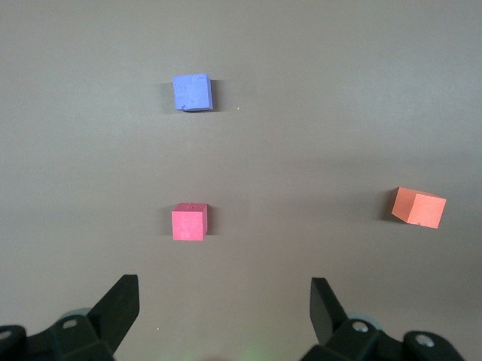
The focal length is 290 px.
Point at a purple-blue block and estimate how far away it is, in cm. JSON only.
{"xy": [193, 97], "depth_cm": 52.0}
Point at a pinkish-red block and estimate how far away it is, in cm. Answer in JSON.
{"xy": [190, 216], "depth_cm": 56.0}
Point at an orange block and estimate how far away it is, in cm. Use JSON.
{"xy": [416, 207], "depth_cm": 55.2}
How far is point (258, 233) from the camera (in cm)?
62.8
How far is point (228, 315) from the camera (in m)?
0.67
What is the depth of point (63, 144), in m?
0.60
